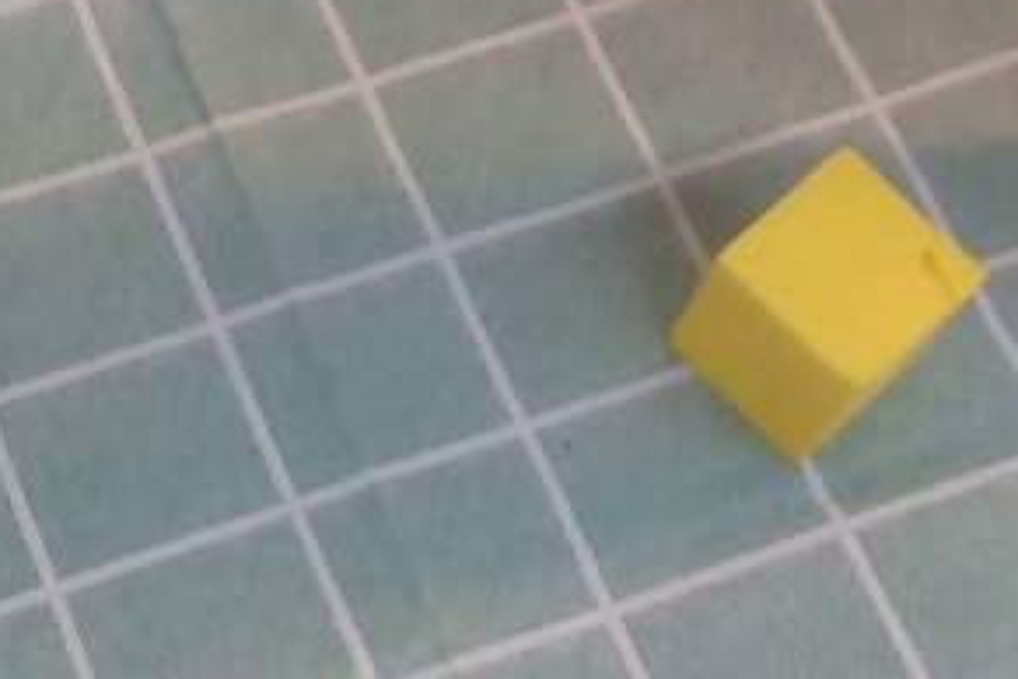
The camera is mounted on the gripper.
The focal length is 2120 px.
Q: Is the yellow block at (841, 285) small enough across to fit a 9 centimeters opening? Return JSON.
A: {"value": true}
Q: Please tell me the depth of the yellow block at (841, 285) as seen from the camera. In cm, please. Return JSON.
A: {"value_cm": 37.7}
